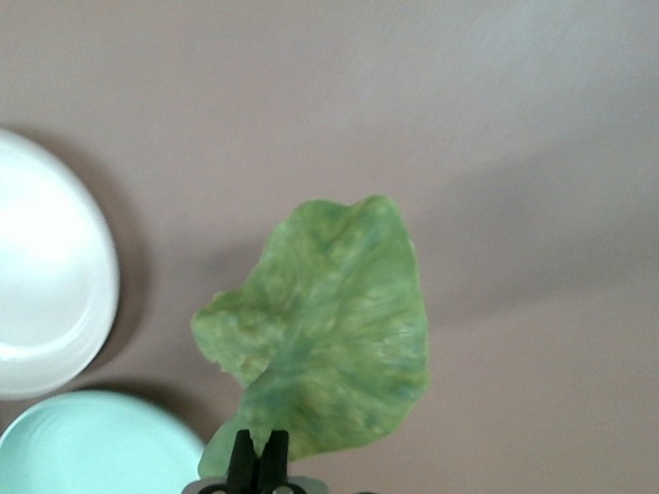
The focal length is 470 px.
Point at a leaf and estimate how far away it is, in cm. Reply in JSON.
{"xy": [321, 335], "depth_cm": 15.3}
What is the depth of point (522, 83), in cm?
29.9
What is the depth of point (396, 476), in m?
0.381
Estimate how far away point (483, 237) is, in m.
0.326
